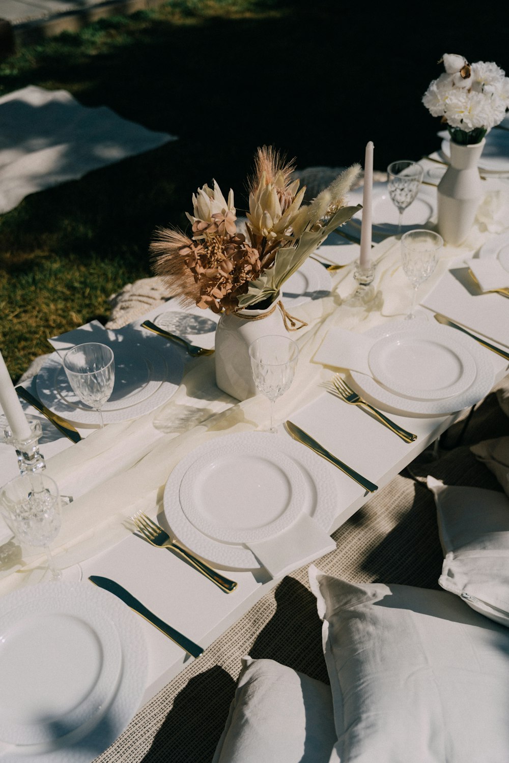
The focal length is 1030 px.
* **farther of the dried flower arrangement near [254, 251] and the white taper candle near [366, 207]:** The white taper candle
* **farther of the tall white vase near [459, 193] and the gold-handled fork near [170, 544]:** The tall white vase
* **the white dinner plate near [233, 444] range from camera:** 171 centimeters
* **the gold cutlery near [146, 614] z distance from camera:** 148 centimeters
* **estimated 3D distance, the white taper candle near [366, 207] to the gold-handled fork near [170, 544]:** 74 centimeters
